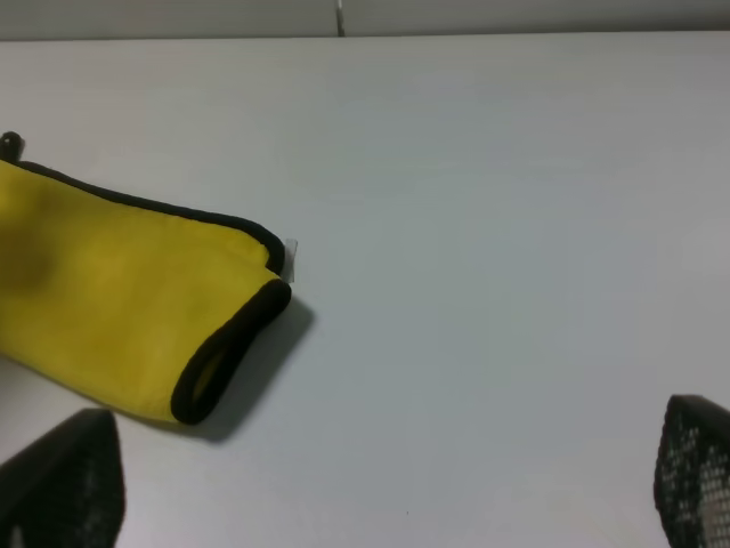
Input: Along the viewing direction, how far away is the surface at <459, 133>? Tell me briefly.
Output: That's 59.0cm.
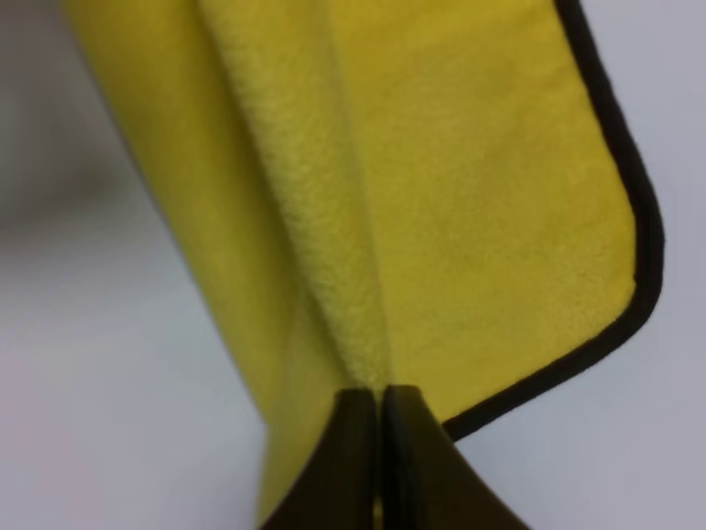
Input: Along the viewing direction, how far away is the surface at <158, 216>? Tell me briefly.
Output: That's 22.6cm.
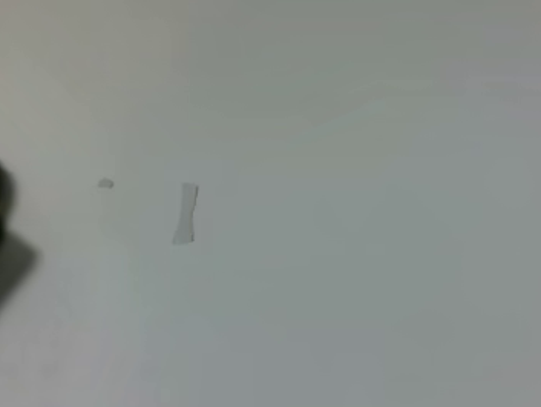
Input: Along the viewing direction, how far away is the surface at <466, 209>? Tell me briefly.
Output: That's 49.6cm.
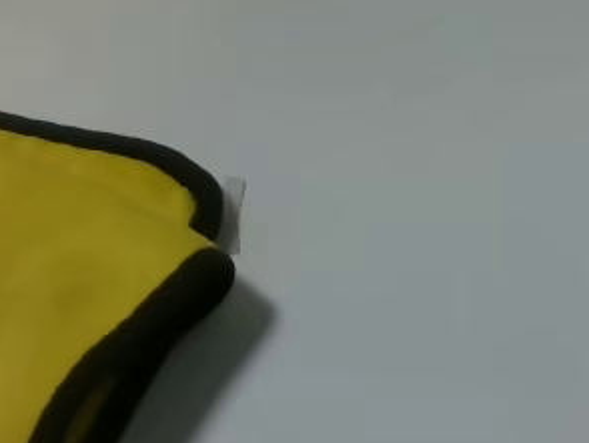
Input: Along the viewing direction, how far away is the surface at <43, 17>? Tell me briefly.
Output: That's 59.7cm.
